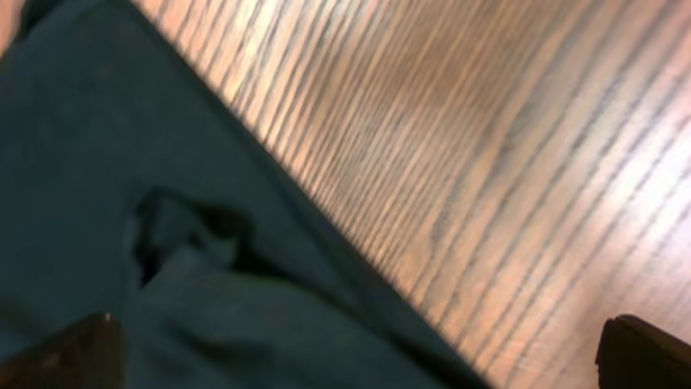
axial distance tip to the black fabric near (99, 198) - 12.2 centimeters
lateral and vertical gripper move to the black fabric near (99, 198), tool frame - 11.5 centimeters left, 3.9 centimeters down
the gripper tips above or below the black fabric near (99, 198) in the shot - below
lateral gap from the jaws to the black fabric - 11.5 centimeters left
